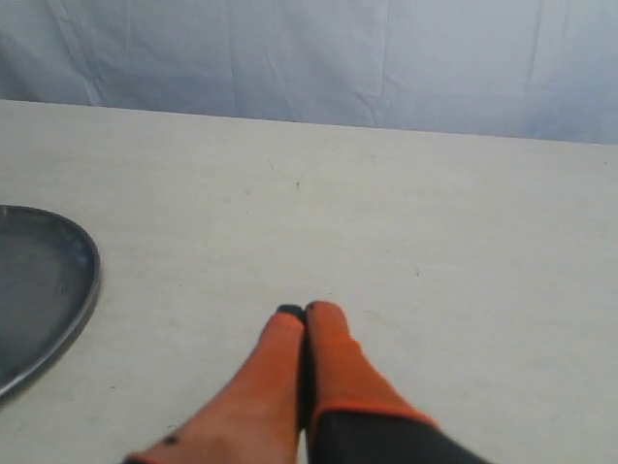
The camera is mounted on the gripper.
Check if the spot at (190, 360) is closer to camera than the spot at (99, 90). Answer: yes
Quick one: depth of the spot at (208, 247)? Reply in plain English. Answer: The depth of the spot at (208, 247) is 444 millimetres.
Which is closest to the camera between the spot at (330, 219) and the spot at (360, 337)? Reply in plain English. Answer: Between the spot at (330, 219) and the spot at (360, 337), the lens is nearest to the spot at (360, 337).
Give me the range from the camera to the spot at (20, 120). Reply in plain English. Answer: Along the camera's viewing axis, the spot at (20, 120) is 686 millimetres out.
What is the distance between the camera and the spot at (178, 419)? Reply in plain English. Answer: The camera sees the spot at (178, 419) at a depth of 303 millimetres.
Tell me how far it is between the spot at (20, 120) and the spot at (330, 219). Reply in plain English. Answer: Taking depth into account, the spot at (20, 120) and the spot at (330, 219) are 502 millimetres apart.
